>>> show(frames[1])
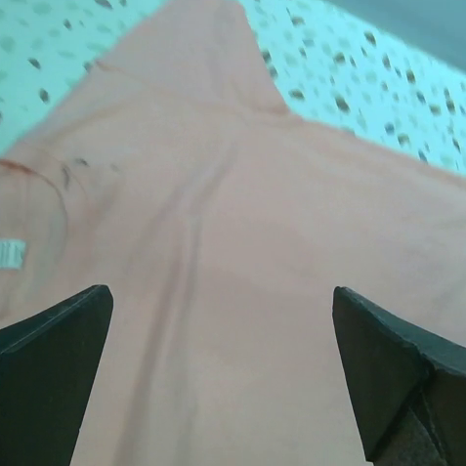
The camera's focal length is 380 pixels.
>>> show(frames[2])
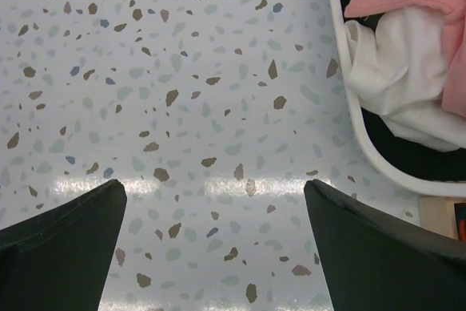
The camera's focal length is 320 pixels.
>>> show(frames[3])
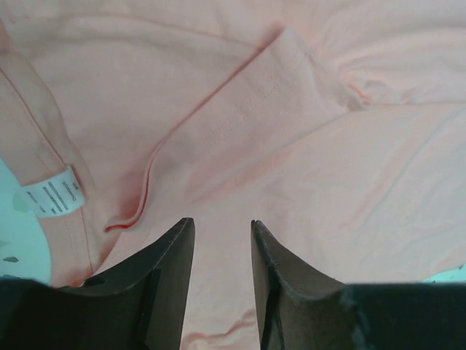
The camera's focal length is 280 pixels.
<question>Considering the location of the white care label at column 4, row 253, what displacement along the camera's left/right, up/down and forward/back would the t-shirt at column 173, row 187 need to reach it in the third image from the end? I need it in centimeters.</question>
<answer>13.9 cm left, 6.5 cm down, 5.8 cm back</answer>
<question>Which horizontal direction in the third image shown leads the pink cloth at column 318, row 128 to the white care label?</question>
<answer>left</answer>
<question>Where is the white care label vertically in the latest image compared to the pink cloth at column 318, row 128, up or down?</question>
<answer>down</answer>
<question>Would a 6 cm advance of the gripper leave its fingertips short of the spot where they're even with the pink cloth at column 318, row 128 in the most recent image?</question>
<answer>yes</answer>
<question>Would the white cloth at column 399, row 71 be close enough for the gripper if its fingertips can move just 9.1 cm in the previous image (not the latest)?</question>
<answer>no</answer>
